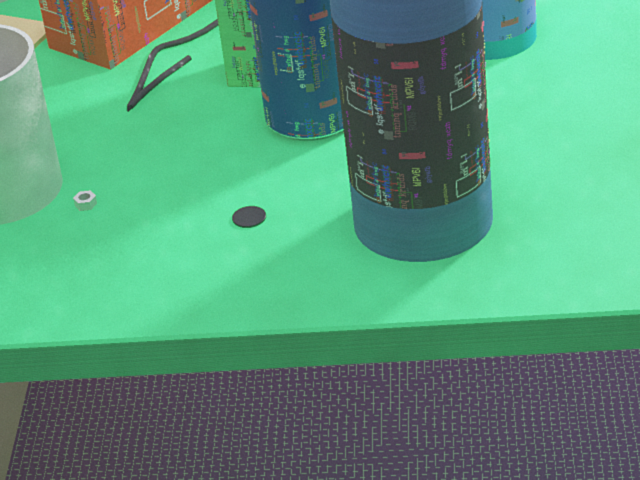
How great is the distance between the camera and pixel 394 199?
1.109m

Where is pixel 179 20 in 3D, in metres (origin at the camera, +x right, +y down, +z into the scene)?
(-0.106, -0.166, 1.399)

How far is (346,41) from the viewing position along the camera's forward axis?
1.061 m

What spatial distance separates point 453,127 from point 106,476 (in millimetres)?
1019

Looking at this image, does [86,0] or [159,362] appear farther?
[86,0]

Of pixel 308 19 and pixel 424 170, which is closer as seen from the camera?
pixel 424 170

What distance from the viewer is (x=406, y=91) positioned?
1060 mm

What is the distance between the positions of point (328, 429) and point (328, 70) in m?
0.864

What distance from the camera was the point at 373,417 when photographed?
2.032 metres

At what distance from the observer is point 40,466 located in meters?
2.021

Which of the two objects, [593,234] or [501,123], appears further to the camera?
[501,123]

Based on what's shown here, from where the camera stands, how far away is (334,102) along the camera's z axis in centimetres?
123.7

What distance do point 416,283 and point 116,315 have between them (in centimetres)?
18.2

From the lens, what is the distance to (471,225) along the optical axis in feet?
3.708

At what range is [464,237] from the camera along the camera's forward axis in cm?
113.1

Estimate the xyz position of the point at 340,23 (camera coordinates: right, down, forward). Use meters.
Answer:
(0.012, -0.124, 1.059)

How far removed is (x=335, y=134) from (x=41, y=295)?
0.238 metres
